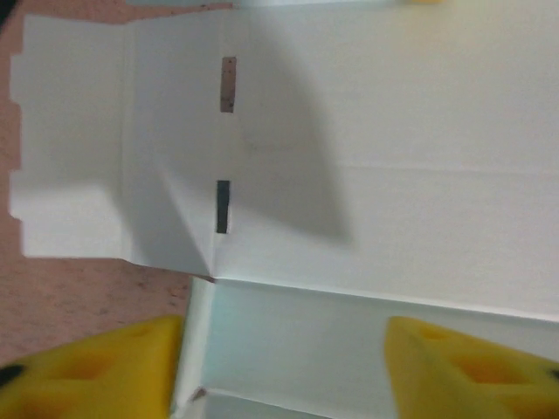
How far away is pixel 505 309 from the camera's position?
0.338ft

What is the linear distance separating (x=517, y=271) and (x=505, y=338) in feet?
0.07

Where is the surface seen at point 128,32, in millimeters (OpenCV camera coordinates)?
(-60, -70, 133)

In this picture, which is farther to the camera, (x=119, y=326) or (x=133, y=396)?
(x=119, y=326)

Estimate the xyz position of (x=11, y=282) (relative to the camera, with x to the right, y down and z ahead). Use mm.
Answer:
(-176, 48, 221)

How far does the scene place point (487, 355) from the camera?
0.07 meters

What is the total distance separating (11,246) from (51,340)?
3.26 inches

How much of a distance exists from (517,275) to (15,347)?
26.0 centimetres

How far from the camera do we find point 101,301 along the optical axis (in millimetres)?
186

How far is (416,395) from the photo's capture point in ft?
0.24

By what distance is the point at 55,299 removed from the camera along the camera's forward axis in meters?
0.20

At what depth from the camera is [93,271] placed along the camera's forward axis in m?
0.20

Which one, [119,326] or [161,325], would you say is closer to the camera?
[161,325]

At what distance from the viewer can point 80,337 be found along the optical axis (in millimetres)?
185

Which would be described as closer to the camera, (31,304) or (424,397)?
(424,397)

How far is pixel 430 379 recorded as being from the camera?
0.07 metres

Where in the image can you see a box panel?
[297, 345]

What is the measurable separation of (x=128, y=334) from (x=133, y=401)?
17mm
